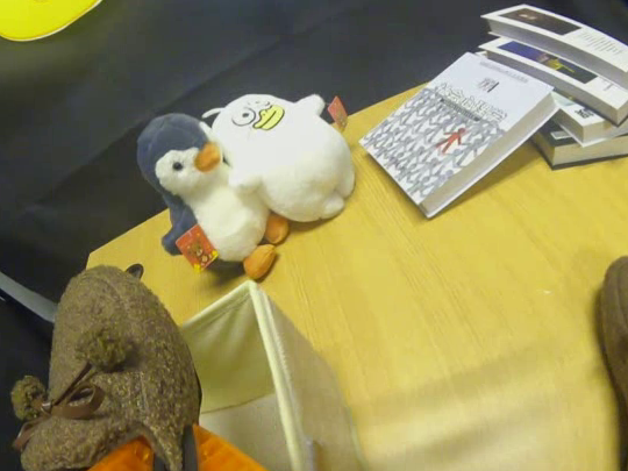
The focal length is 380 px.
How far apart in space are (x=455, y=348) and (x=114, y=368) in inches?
12.12

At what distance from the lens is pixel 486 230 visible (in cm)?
40.1

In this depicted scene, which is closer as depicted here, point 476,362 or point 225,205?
point 476,362

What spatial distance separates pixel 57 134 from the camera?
23.88 inches

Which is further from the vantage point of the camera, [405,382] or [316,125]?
[316,125]

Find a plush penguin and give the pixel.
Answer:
(205,186)

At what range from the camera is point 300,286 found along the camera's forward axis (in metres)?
0.45

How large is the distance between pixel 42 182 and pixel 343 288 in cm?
66.1

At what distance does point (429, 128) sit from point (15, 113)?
72.0cm

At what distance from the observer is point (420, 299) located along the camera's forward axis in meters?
0.38

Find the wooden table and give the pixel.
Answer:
(466,337)

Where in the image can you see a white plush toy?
(286, 157)

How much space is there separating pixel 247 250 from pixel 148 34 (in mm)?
500

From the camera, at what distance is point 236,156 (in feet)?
1.41

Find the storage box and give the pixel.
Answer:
[275, 384]

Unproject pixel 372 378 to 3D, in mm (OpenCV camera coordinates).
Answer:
(65, 150, 343)

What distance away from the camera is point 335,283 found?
0.43m

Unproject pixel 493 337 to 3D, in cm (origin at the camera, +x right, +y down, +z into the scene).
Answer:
(18.0, 9.8, 32.5)

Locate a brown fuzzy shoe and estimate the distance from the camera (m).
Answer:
(118, 378), 0.118 m

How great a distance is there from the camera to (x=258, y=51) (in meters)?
0.65

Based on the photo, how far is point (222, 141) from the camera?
434 millimetres
